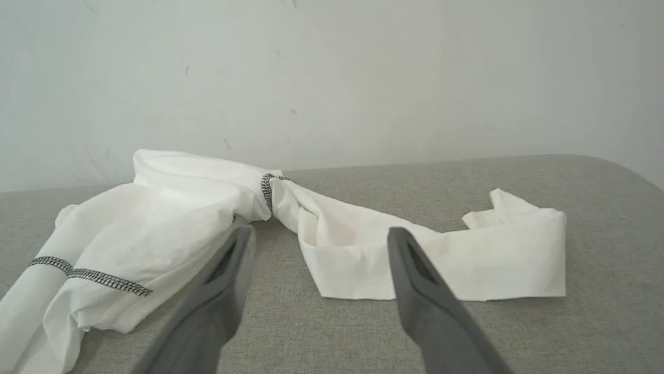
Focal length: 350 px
farther of pixel (76, 12) and pixel (283, 362): pixel (76, 12)
relative depth pixel (68, 146) wrt pixel (117, 24): 11 centimetres
direct distance pixel (570, 129)–pixel (283, 362): 56 centimetres
measured depth of pixel (143, 337): 24 centimetres
pixel (570, 129) depth (from camera): 55 centimetres
